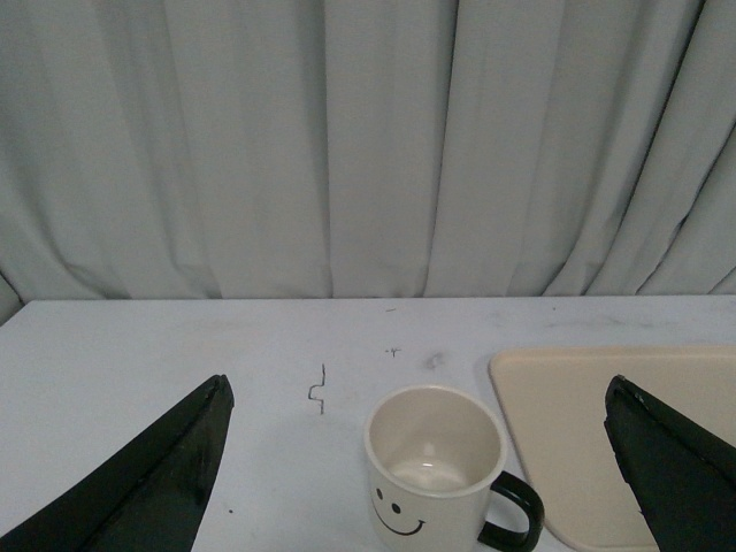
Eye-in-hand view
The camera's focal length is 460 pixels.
the handle at <533, 506> distance along gripper axis: 3.9 inches.
lateral correction for the handle at <533, 506>: Right.
up/down move to align with the handle at <533, 506> (tool frame): 7.6 inches down.
